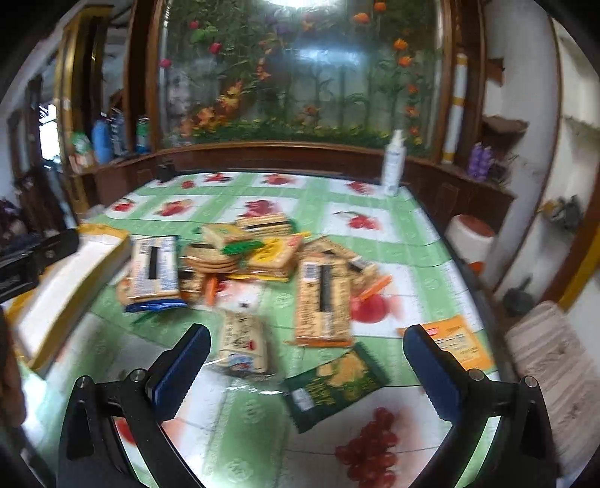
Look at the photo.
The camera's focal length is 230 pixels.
What's the distance to the orange pack near column 456, row 344 from the camera position?
(A) 0.193 meters
(B) 0.288 meters
(C) 0.129 meters
(D) 0.431 meters
(A)
The point at column 254, row 102 or the dark green pack near column 334, row 383: which one is nearer the camera?
(A) the point at column 254, row 102
(B) the dark green pack near column 334, row 383
(B)
Which object, the point at column 227, row 407 or the point at column 290, row 101, has more distance to the camera?
(A) the point at column 227, row 407
(B) the point at column 290, row 101
(B)
How much more distant from the viewpoint is the point at column 317, row 113 than the point at column 430, row 273?
(A) 0.478 meters
(B) 0.803 meters
(C) 1.350 meters
(B)
What's the depth to the point at column 321, row 350?
(A) 0.676 meters
(B) 0.316 meters
(C) 0.216 meters
(D) 0.462 meters
(C)
